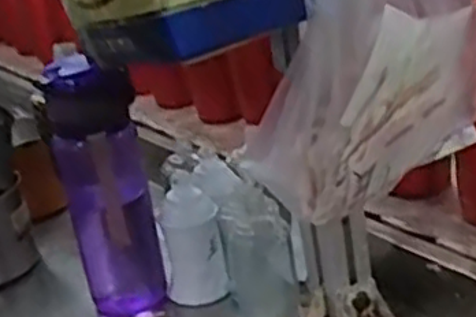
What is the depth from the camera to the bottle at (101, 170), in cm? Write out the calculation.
Edge pixels: (72, 52), (146, 312)
Real span across the view ≈ 23.4 cm
Span in the image = sqrt((146 - 72)^2 + (312 - 52)^2) = 270 px
Focal length ≈ 800 px
Depth = focal length * real span / span in the image = 800 * 23.4 / 270 = 69.3 cm
